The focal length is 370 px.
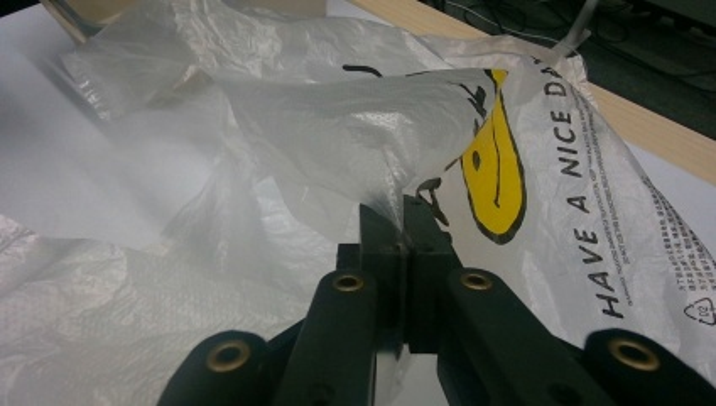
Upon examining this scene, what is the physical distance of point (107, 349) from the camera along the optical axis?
232 millimetres

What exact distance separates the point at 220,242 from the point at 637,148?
37.1cm

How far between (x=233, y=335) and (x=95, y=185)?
312 mm

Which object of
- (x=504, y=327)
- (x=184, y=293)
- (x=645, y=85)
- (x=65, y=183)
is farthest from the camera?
(x=645, y=85)

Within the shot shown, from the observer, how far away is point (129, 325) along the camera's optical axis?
0.24 metres

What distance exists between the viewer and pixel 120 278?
0.26 metres

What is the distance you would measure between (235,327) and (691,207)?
0.37 meters

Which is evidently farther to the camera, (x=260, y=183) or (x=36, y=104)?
(x=36, y=104)

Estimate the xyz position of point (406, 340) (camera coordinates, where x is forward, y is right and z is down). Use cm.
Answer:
(8.3, 1.1, 3.2)

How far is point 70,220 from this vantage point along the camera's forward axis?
282mm

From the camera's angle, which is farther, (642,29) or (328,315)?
(642,29)

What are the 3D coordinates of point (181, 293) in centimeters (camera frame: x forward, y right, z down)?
(25.2, -12.1, 6.3)

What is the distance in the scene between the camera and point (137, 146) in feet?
1.06

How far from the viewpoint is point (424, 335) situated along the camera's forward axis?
0.08m

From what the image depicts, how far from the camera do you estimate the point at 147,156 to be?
31.9 centimetres

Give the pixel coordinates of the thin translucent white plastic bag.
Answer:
(279, 144)

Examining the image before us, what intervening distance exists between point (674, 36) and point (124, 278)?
2.09m

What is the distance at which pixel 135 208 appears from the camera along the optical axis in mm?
289
